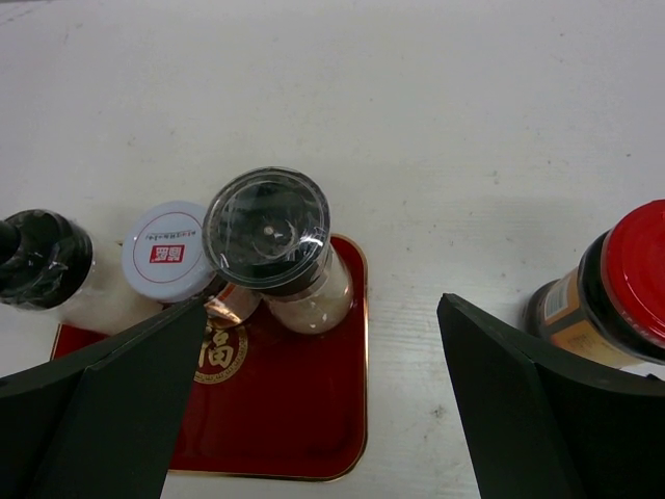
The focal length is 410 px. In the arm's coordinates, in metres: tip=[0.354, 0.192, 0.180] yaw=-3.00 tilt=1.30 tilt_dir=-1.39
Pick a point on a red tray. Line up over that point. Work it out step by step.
Red tray: pixel (277, 404)
Spot straight below the gripper: (360, 367)
Error right in the picture ≈ -0.060 m
Error up in the picture ≈ -0.023 m
Picture right, in the arm's axes = (cos(yaw), sin(yaw)) = (cos(-3.00), sin(-3.00)) = (-0.990, -0.141)
Picture up, in the arm's axes = (-sin(yaw), cos(yaw)) = (0.141, -0.990)
Move = error right * picture right + error up * picture up = -0.060 * (-0.990, -0.141) + (-0.023) * (0.141, -0.990) = (0.056, 0.031) m
Target = tip + move = (0.354, 0.192) + (0.056, 0.031) = (0.410, 0.223) m
Distance to move = sqrt(0.056^2 + 0.031^2) = 0.064 m
Lined up to begin with (within 0.02 m)? 0.064 >= 0.02, so no
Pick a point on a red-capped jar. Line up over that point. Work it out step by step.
Red-capped jar: pixel (601, 312)
Spot straight below the gripper: (360, 367)
Error right in the picture ≈ 0.116 m
Error up in the picture ≈ 0.003 m
Picture right, in the arm's axes = (cos(yaw), sin(yaw)) = (cos(-3.00), sin(-3.00)) = (-0.990, -0.141)
Picture up, in the arm's axes = (-sin(yaw), cos(yaw)) = (0.141, -0.990)
Move = error right * picture right + error up * picture up = 0.116 * (-0.990, -0.141) + 0.003 * (0.141, -0.990) = (-0.114, -0.019) m
Target = tip + move = (0.354, 0.192) + (-0.114, -0.019) = (0.240, 0.173) m
Distance to move = sqrt((-0.114)^2 + (-0.019)^2) = 0.116 m
Lined up to begin with (within 0.02 m)? 0.116 >= 0.02, so no
